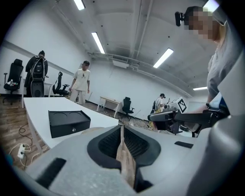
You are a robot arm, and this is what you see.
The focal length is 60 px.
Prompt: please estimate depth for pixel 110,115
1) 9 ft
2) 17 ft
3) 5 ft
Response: 1

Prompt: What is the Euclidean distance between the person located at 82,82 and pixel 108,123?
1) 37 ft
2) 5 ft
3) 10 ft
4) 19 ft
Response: 2

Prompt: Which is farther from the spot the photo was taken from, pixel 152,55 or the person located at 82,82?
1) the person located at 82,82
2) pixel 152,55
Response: 2

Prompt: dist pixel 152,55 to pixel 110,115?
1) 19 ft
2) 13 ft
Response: 2

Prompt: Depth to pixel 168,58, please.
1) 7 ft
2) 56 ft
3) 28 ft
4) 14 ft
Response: 1

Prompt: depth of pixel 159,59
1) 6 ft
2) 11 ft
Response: 1

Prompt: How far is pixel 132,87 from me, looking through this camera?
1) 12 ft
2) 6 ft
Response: 1

